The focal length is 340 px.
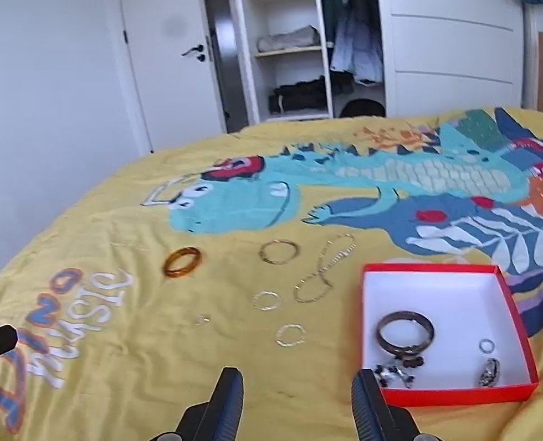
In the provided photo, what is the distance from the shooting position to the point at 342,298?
46.6cm

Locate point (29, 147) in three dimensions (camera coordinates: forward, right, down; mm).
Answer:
(1600, -1396, -503)

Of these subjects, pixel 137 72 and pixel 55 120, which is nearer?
pixel 55 120

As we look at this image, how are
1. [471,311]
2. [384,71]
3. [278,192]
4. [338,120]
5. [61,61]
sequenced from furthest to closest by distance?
[61,61] > [384,71] > [338,120] > [278,192] > [471,311]

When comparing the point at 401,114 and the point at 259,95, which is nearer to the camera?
the point at 401,114

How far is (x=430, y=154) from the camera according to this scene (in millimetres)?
913

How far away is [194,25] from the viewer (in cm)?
181.5

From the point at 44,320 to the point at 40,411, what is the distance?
0.228 m

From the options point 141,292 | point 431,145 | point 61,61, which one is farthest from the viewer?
point 61,61

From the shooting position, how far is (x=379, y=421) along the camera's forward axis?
0.244 feet

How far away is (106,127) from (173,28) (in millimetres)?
847

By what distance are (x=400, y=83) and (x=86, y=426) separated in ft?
5.706

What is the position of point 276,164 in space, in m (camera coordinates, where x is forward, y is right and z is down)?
(0.991, 0.014, -0.164)

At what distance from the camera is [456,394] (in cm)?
27.5

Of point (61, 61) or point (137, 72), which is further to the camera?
point (137, 72)

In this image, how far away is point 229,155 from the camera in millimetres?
1168

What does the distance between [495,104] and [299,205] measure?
4.590 ft

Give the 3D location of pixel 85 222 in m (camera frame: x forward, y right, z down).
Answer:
(0.917, -0.555, -0.019)

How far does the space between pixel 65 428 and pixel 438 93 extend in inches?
72.05

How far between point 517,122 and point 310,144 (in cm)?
70.2

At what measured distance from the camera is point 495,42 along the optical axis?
1.279 metres

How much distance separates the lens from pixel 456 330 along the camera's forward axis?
376 mm

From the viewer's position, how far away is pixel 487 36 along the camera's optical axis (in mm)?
1275
